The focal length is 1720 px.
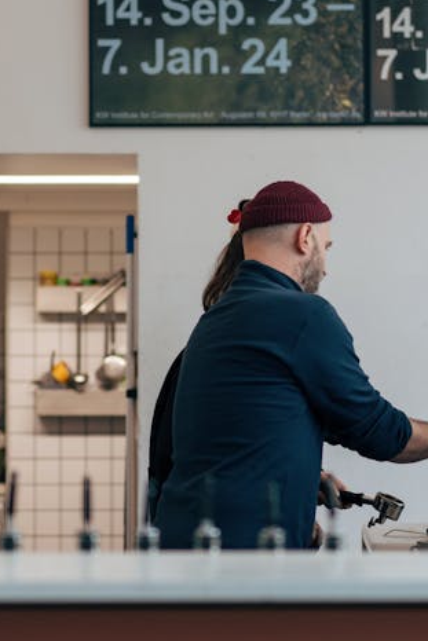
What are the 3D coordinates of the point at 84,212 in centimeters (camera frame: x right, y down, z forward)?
(-64, -53, 849)

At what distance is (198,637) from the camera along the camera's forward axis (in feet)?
7.81

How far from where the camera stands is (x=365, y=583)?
207cm

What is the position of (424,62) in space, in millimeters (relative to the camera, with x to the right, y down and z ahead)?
(698, -855, 5667)

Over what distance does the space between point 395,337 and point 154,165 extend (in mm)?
977

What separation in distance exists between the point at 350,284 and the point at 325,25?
0.86m

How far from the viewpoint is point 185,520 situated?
3.41m

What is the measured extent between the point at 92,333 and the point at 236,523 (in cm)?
514

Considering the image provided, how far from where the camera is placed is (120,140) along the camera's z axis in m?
5.67

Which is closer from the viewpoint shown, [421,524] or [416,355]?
[421,524]

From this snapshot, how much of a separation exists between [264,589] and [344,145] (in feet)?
12.3

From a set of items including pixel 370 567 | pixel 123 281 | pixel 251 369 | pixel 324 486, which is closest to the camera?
pixel 370 567

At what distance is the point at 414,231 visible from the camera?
5.69 meters

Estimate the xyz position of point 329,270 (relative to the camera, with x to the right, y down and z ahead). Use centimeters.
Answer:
(38, -17, 567)

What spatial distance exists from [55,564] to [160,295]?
3.50 meters

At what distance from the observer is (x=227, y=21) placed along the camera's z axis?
18.6 feet

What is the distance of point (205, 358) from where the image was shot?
11.4 ft

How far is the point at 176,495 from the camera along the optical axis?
11.3 ft

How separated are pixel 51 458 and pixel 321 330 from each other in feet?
16.6

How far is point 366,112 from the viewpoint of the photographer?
5660 millimetres

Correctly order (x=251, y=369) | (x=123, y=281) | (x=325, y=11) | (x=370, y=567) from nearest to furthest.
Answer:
(x=370, y=567), (x=251, y=369), (x=325, y=11), (x=123, y=281)

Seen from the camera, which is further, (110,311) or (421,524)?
(110,311)

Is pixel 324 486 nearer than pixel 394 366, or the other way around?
pixel 324 486
